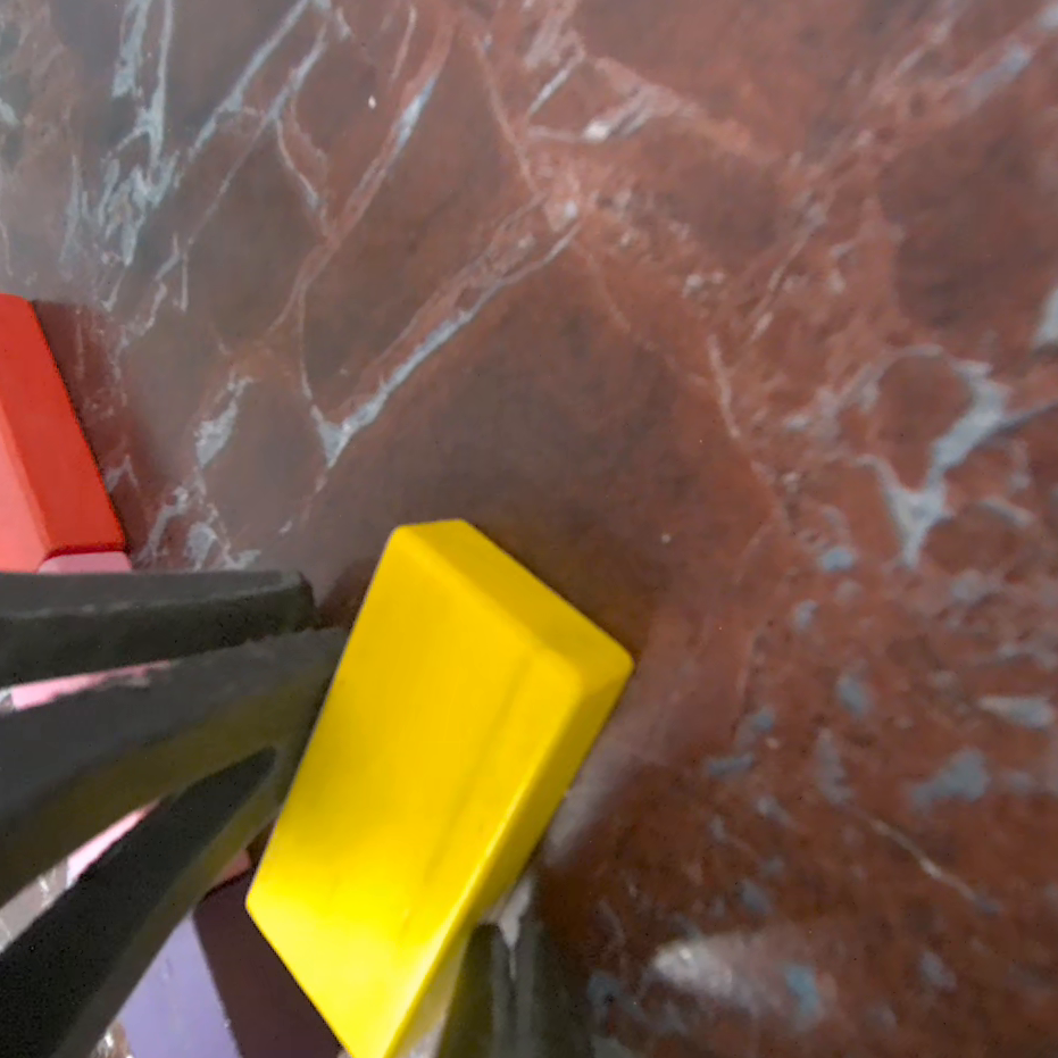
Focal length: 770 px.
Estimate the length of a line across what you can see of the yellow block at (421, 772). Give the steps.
Actual span ~ 6.0 cm
Edge pixels: (303, 991), (530, 571)
Span in the image = sqrt((530 - 303)**2 + (991 - 571)**2) = 477 px
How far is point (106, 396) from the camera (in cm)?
14.8
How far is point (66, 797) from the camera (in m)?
0.071
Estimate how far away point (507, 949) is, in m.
0.088
